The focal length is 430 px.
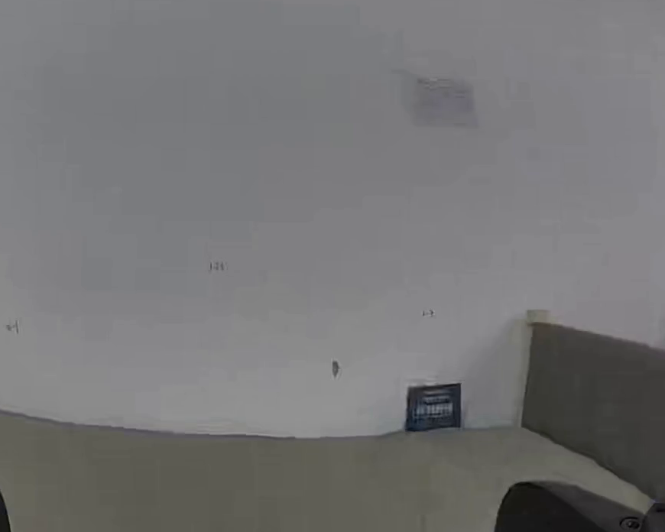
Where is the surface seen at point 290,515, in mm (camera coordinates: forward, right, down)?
(703, -61, 451)

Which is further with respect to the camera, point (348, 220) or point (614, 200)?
point (614, 200)

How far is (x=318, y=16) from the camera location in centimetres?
121.1

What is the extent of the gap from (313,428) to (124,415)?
1.811 feet

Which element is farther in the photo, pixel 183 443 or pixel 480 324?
pixel 480 324

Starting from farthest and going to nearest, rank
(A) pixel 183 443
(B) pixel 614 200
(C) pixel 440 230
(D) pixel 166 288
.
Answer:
1. (B) pixel 614 200
2. (C) pixel 440 230
3. (D) pixel 166 288
4. (A) pixel 183 443

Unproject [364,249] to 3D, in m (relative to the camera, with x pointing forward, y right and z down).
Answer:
(1.225, 0.092, -0.046)

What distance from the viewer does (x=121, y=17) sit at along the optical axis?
1109 mm

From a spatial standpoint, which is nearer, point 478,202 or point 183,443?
point 183,443

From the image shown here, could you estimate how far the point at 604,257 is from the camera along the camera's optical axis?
53.96 inches

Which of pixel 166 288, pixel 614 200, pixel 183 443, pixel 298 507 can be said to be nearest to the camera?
pixel 298 507

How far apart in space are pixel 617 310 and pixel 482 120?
0.829m

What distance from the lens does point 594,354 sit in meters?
0.922

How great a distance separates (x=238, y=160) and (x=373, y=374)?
717 millimetres

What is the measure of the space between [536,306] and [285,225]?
835 mm

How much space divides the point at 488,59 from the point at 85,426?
1674 millimetres

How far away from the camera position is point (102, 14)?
1.097m

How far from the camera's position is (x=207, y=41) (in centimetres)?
115.5

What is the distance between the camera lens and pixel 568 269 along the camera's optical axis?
134.0 centimetres

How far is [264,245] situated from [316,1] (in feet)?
2.590

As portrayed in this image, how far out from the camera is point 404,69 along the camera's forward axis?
1.253m

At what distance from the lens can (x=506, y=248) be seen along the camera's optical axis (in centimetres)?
129.9

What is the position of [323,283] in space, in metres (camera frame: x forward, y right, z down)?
(1.204, -0.024, 0.050)
